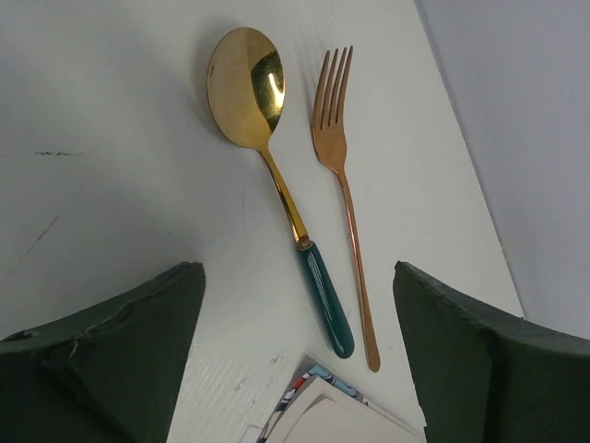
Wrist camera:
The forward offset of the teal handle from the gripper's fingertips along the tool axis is 0.8 inches.
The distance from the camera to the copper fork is 7.5 inches.
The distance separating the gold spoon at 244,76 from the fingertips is 3.1 inches.
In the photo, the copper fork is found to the right of the gripper.
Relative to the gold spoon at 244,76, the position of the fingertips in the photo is lower.
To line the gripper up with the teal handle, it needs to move 0.5 inches to the right.
